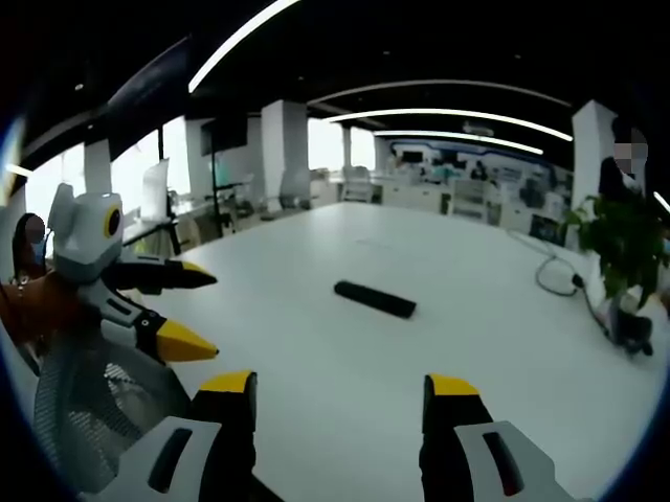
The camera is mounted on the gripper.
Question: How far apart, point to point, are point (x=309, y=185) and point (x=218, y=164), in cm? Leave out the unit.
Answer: 143.8

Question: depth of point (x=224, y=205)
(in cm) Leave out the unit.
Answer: 206.3

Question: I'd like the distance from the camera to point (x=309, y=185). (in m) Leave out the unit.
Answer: 2.904

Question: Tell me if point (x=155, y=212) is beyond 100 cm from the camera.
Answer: No

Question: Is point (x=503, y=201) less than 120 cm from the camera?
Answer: No

